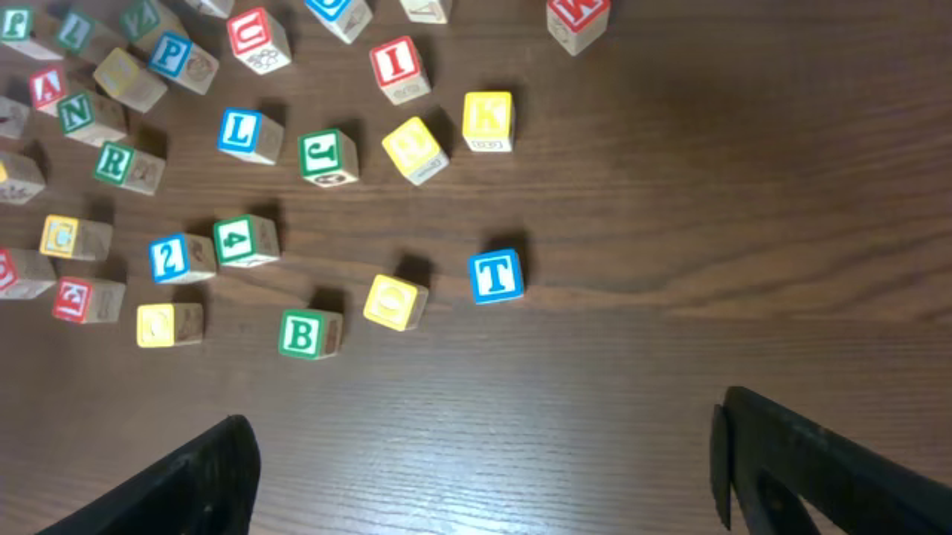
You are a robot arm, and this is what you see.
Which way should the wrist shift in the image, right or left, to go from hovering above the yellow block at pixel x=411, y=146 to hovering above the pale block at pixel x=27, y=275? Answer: Left.
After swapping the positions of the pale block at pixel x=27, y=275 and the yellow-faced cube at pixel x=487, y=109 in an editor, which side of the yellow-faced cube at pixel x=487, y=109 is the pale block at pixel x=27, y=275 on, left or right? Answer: Right.
